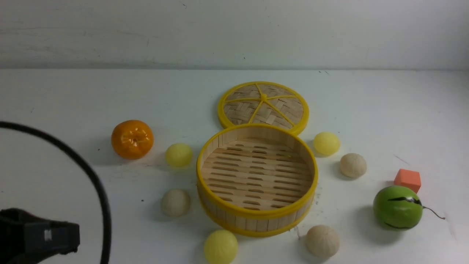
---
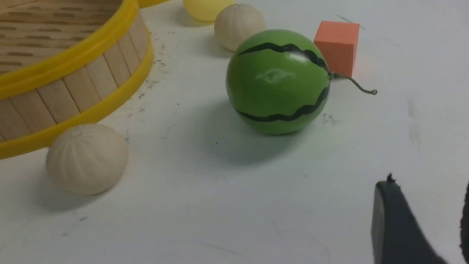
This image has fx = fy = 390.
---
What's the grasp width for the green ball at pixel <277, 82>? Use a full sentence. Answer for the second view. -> Measured across, the green ball at pixel <277, 82> comes to 6.9 cm.
